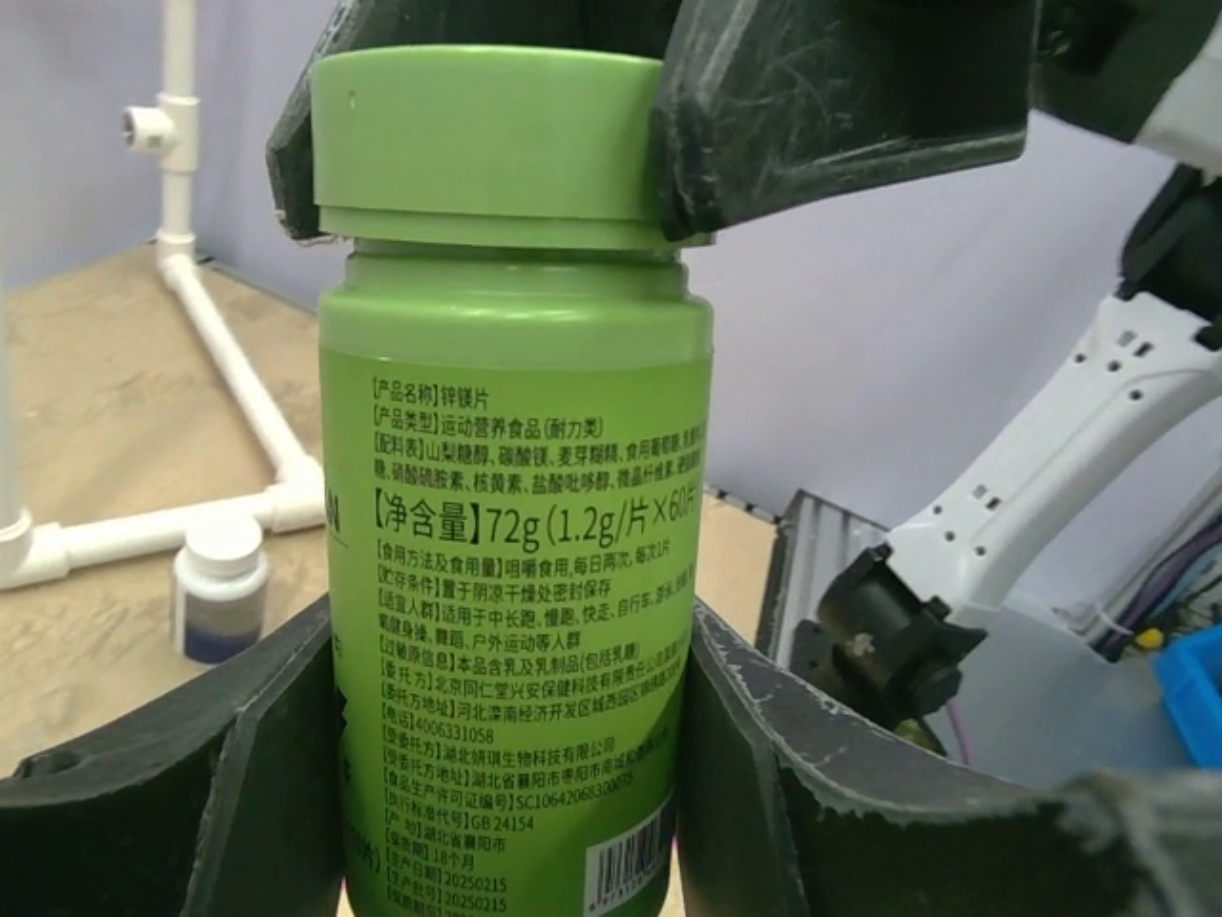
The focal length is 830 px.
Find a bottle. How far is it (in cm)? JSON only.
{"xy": [510, 537], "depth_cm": 8.7}
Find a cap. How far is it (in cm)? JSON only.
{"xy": [487, 144], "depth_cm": 7.8}
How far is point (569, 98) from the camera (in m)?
0.08
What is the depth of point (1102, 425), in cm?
42.2
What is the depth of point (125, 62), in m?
0.74
